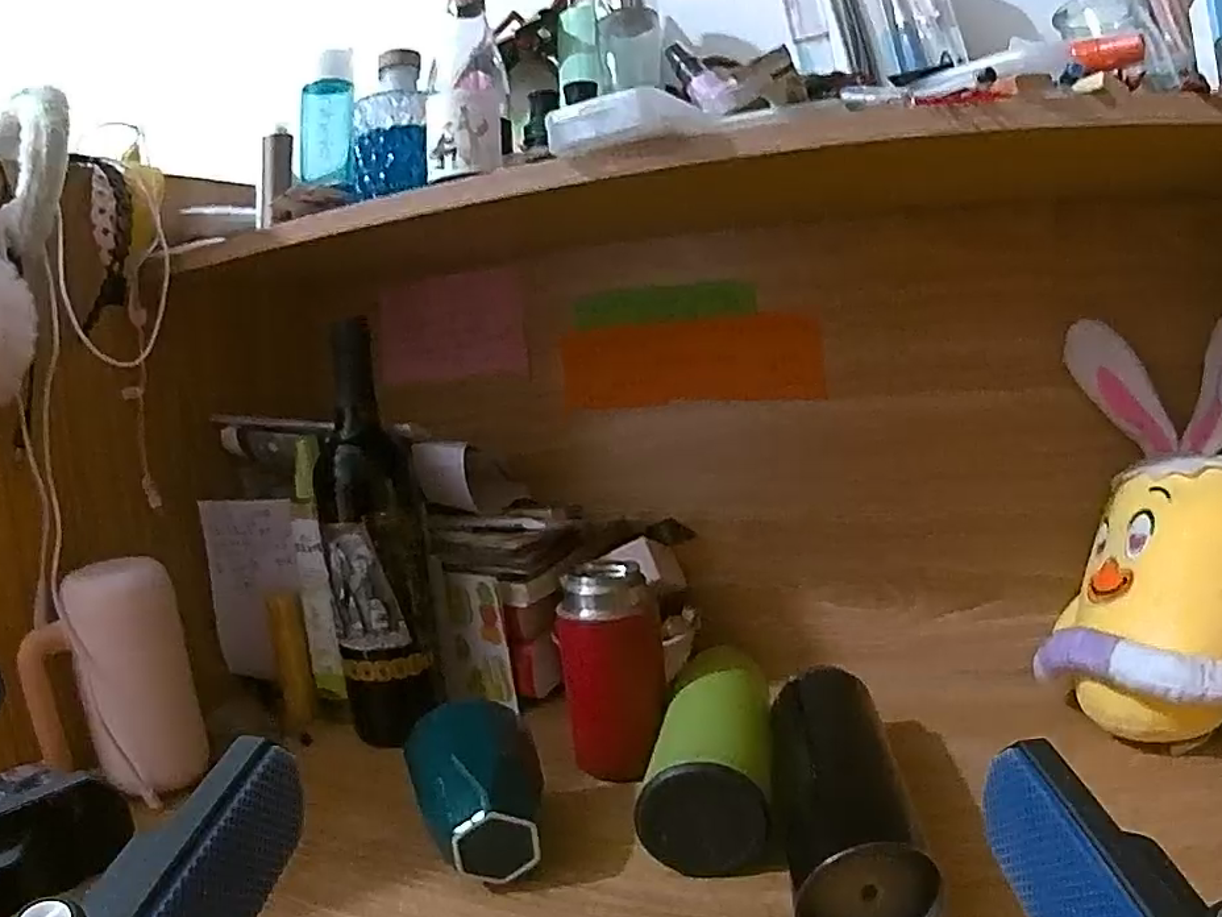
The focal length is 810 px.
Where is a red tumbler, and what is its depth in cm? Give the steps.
Pixel: (606, 630)
Endpoints: (601, 561), (622, 780)
Apparent span = √((622 - 601)² + (780 - 561)²) = 220 px
Actual span ≈ 13.6 cm
Distance = focal length × actual span / apparent span = 810 × 13.6 / 220 = 50.1 cm
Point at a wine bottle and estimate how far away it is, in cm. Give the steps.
Pixel: (373, 517)
Endpoints: (322, 540), (424, 525)
Apparent span = √((424 - 322)² + (540 - 525)²) = 103 px
Actual span ≈ 7.1 cm
Distance = focal length × actual span / apparent span = 810 × 7.1 / 103 = 55.8 cm
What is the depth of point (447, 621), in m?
0.60
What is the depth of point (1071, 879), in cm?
8.1
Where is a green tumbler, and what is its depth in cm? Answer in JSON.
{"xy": [702, 813], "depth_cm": 37.1}
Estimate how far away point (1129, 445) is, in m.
0.51
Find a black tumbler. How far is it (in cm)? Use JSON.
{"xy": [869, 897], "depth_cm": 30.3}
